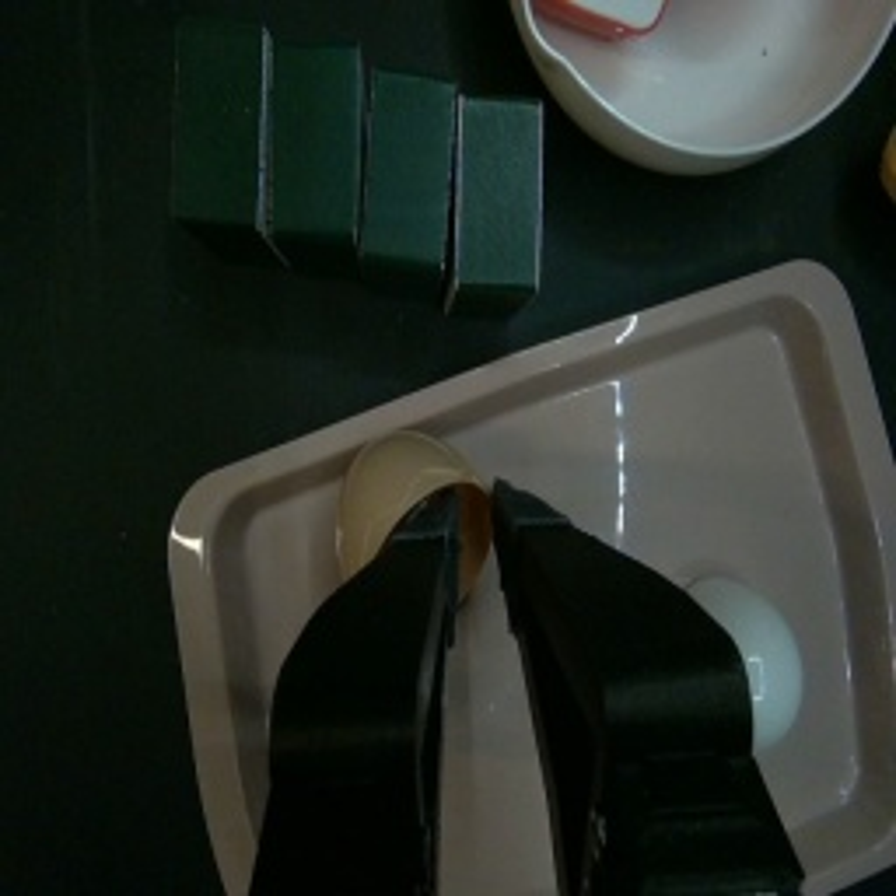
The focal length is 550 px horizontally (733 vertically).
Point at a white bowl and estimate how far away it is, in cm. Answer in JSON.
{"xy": [719, 85], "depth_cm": 18.5}
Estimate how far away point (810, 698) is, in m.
0.186
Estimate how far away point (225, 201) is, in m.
0.137
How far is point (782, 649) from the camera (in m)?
0.169
